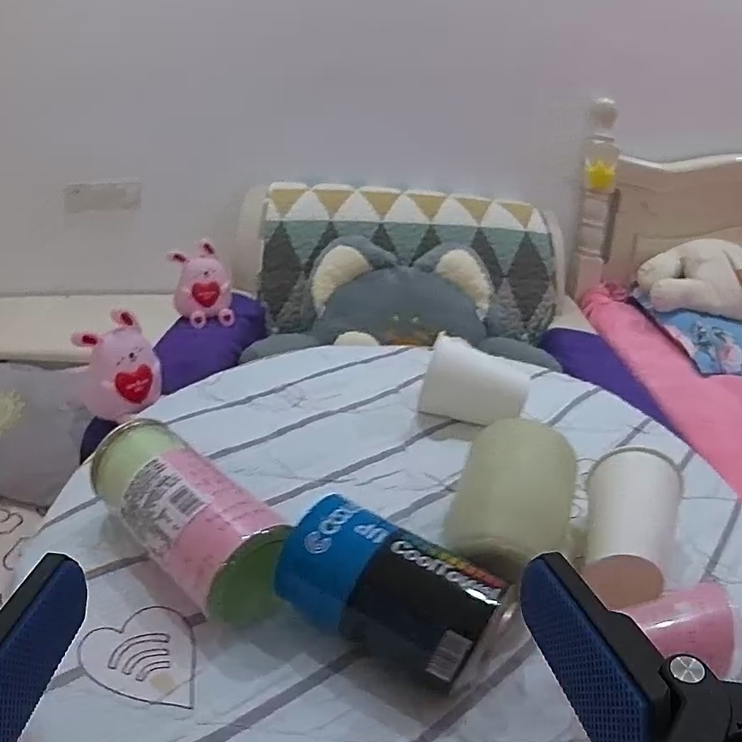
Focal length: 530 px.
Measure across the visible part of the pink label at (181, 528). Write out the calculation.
Physical span ≈ 5.9 cm
Opposite edges: (154, 558), (228, 477)
Apparent span = √((228 - 154)² + (558 - 477)²) = 110 px
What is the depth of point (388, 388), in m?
0.493
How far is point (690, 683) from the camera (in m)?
0.059
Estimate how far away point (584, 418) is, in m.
0.447
